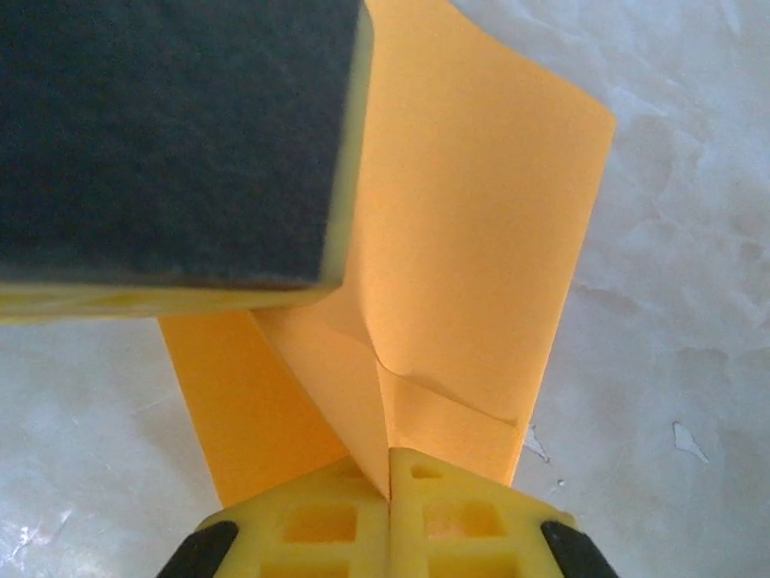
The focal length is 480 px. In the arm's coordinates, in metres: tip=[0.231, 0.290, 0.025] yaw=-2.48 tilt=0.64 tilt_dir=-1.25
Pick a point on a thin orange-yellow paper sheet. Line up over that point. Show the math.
Thin orange-yellow paper sheet: pixel (424, 355)
Where the gripper would land: (366, 454)
Error right in the image ≈ 0.013 m
Error up in the image ≈ 0.024 m
Image right, in the arm's axes = (cos(yaw), sin(yaw)) = (cos(-2.48), sin(-2.48)) = (-0.789, -0.614)
Image up, in the arm's axes = (-sin(yaw), cos(yaw)) = (0.614, -0.789)
Move = error right × image right + error up × image up = 0.013 × (-0.789, -0.614) + 0.024 × (0.614, -0.789) = (0.004, -0.027) m
New position = tip + move = (0.231, 0.290) + (0.004, -0.027) = (0.235, 0.263) m
Length of the move = √(0.004² + (-0.027)²) = 0.027 m
Lined up before the move (within 0.02 m)? 0.027 ≥ 0.02, so no
